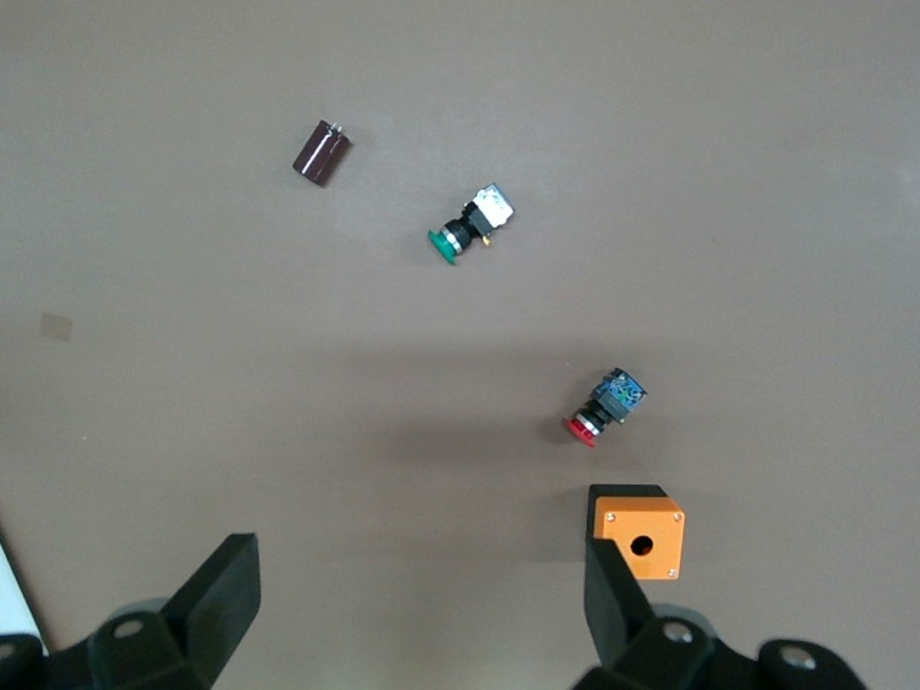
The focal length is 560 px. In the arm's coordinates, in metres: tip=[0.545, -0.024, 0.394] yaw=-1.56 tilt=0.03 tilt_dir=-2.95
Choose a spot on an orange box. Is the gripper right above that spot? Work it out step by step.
Orange box: pixel (638, 529)
Going straight down, the gripper lands at: (447, 350)
Offset right in the picture: about 0.180 m
Offset up in the picture: about -0.166 m
Picture right, in the arm's axes = (cos(yaw), sin(yaw)) = (cos(-1.56), sin(-1.56)) = (0.011, -1.000)
Picture up, in the arm's axes = (-sin(yaw), cos(yaw)) = (1.000, 0.011)
Move = offset right * picture right + offset up * picture up = 0.180 * (0.011, -1.000) + (-0.166) * (1.000, 0.011) = (-0.164, -0.182) m
Goal = tip + move = (0.545, -0.024) + (-0.164, -0.182) = (0.381, -0.206) m
Length of the move = sqrt((-0.164)^2 + (-0.182)^2) = 0.245 m
Lined up (within 0.02 m)? 0.245 >= 0.02, so no
